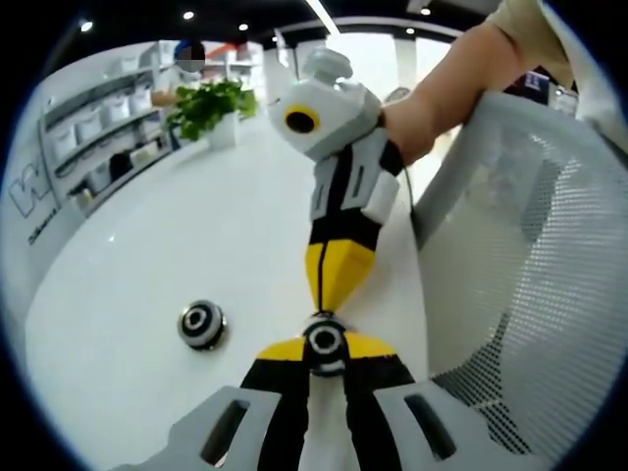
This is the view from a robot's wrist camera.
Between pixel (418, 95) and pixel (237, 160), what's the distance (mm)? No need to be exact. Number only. 472
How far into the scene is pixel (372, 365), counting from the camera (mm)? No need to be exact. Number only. 74
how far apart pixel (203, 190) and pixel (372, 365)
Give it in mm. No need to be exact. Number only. 425
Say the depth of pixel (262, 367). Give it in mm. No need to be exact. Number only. 72
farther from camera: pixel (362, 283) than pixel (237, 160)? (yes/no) No
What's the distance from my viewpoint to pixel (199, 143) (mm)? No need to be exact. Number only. 914
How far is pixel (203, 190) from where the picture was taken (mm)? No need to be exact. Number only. 371
